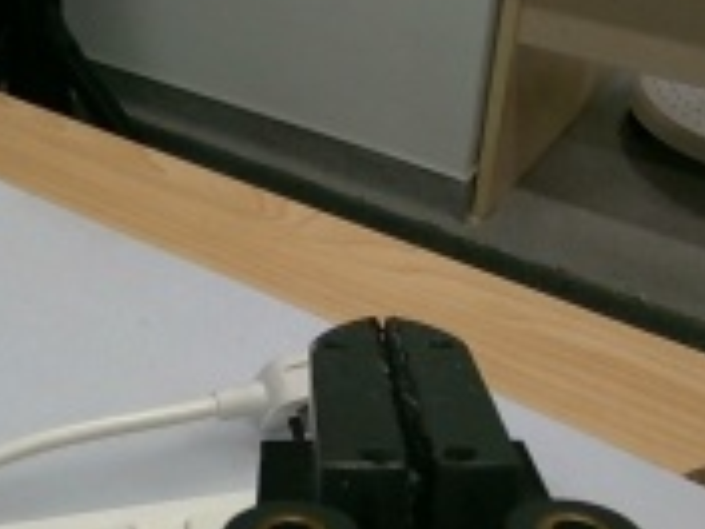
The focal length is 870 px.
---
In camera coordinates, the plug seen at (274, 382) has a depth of 29 cm.
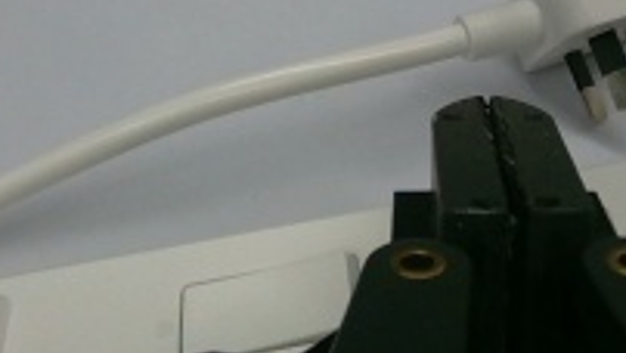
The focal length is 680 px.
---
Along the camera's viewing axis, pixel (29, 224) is 16 cm out.
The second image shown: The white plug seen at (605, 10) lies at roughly 13 cm from the camera.
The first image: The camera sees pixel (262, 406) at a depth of 29 cm.
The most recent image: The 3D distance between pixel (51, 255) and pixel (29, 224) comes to 1 cm.
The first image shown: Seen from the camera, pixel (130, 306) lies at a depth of 37 cm.
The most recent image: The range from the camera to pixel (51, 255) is 16 cm.
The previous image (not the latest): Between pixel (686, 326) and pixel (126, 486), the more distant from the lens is pixel (686, 326).
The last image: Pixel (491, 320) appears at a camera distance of 8 cm.
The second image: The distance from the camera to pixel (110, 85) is 18 cm.
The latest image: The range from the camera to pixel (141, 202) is 16 cm.
